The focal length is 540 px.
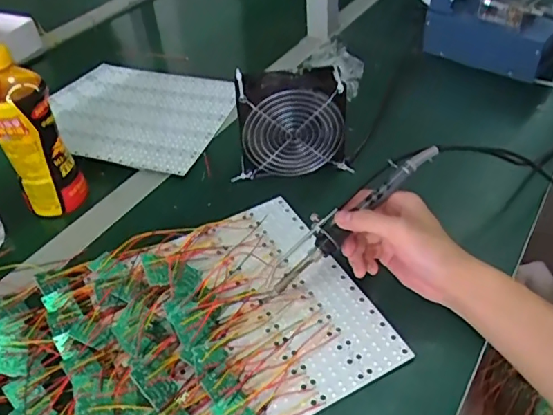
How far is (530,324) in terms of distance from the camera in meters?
0.432

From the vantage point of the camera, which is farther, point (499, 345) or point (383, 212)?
point (383, 212)

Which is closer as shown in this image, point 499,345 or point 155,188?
point 499,345

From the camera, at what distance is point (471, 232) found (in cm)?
64.9

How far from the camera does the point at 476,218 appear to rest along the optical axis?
2.060ft

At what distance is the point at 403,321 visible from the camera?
48.8 cm

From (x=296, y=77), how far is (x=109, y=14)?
65.0 centimetres

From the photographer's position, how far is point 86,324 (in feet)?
1.579

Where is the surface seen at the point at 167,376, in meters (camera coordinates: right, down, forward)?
(-0.087, 0.135, 0.430)

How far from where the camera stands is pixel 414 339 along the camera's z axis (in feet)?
1.567

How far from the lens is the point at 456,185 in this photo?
0.575 metres

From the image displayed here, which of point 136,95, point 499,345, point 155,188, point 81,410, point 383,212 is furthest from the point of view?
point 136,95

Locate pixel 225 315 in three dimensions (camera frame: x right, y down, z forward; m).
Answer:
(-0.047, 0.099, 0.495)

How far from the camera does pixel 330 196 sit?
626 millimetres

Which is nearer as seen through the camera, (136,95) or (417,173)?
(417,173)

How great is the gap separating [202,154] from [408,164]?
0.277m

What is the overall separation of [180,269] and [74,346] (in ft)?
0.383

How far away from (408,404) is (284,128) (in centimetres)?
31.0

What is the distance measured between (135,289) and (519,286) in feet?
1.114

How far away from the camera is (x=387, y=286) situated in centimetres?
51.1

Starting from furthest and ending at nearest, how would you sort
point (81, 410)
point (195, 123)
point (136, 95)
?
point (136, 95), point (195, 123), point (81, 410)

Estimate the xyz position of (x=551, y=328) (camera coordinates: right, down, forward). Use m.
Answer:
(0.215, 0.095, 0.420)

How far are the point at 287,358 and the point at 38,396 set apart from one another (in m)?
0.206
